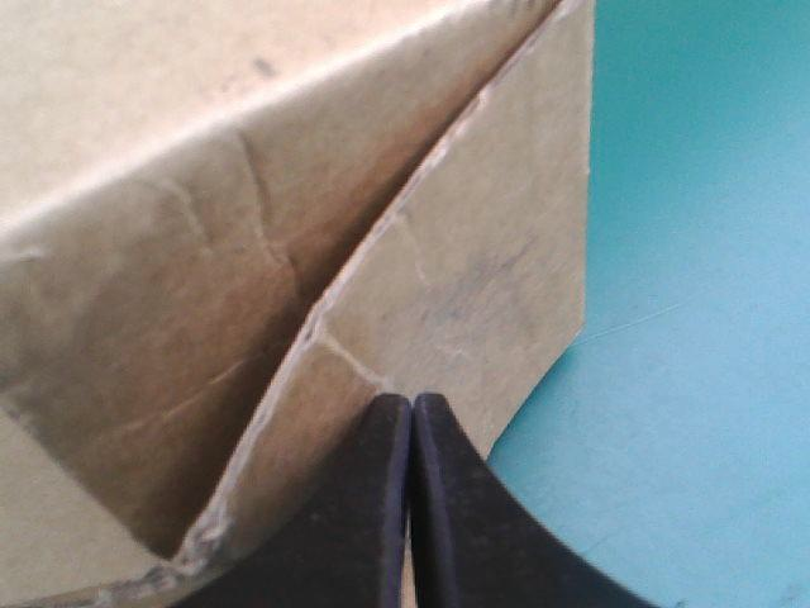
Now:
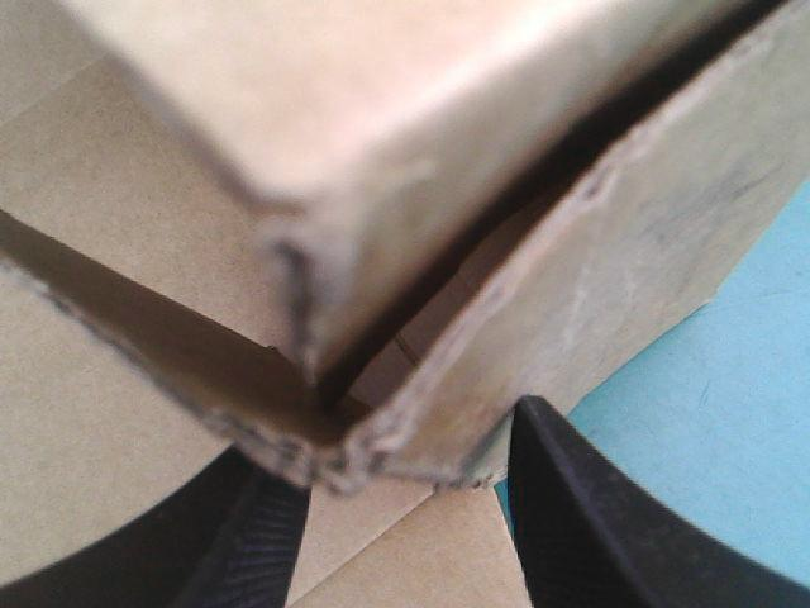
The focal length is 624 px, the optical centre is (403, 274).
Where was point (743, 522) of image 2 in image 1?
[628, 511]
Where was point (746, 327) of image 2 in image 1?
[608, 352]
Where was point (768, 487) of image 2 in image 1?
[643, 478]
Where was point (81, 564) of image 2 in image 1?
on the gripper
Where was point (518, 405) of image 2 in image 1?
on the gripper
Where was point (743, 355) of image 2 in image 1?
[609, 374]
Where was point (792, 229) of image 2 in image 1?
[632, 270]
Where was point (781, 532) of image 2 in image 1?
[659, 514]
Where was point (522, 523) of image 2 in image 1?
on the gripper
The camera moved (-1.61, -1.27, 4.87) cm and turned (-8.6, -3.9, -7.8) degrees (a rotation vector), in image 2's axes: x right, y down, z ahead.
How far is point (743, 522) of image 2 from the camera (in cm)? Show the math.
Same point in image 1: (628, 511)
Lens distortion: small
Corrected for the turn = (628, 511) rotated by (8.6, 3.9, 7.8) degrees = (637, 444)
Disparity in x = 637 - 743 = -106 px
Pixels from centre = 637 - 403 = 234 px
Depth = (focal length × move right - pixels from centre × move ahead) / disparity = (624 × (-1.61) - 234 × 4.87) / (-106) = (-1004.64 - 1139.58) / (-106) = -2144.22 / (-106) = 20.2 cm
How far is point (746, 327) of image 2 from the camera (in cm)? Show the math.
Same point in image 1: (608, 352)
Lens distortion: small
Corrected for the turn = (608, 352) rotated by (8.6, 3.9, 7.8) degrees = (647, 289)
Disparity in x = 647 - 746 = -99 px
Pixels from centre = 647 - 403 = 244 px
Depth = (focal length × move right - pixels from centre × move ahead) / disparity = (624 × (-1.61) - 244 × 4.87) / (-99) = (-1004.64 - 1188.28) / (-99) = -2192.92 / (-99) = 22.2 cm
